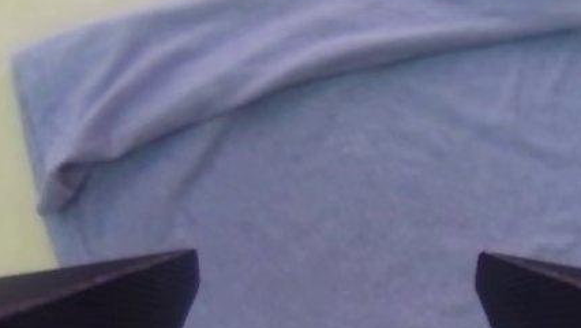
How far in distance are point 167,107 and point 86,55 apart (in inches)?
2.43

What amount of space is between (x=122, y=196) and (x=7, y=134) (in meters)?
0.087

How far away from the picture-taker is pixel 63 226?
24.4 centimetres

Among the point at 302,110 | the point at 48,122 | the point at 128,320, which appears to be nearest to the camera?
the point at 128,320

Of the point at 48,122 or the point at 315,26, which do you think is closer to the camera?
the point at 48,122

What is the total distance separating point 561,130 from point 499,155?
0.069m

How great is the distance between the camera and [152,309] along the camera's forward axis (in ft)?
0.287

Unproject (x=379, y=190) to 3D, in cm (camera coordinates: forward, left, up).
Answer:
(28.4, -5.4, -1.6)

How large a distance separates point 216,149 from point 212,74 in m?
0.043

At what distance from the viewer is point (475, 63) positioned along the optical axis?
1.048 ft

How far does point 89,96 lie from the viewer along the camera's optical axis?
9.79 inches

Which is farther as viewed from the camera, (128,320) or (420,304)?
(420,304)

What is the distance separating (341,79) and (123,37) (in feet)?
0.457

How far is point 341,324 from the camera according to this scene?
0.260 m

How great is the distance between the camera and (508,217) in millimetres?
297

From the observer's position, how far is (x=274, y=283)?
259 millimetres

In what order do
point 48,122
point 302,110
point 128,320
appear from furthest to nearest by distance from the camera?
point 302,110 > point 48,122 > point 128,320

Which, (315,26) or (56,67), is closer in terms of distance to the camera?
(56,67)

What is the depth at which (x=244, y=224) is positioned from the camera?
0.867 feet

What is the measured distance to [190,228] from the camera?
0.846 ft

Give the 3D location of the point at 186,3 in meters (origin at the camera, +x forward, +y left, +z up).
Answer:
(0.278, 0.067, 0.099)

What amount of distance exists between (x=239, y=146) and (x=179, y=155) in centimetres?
3.6

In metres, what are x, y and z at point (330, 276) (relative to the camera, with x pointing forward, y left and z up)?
(0.266, -0.023, -0.065)
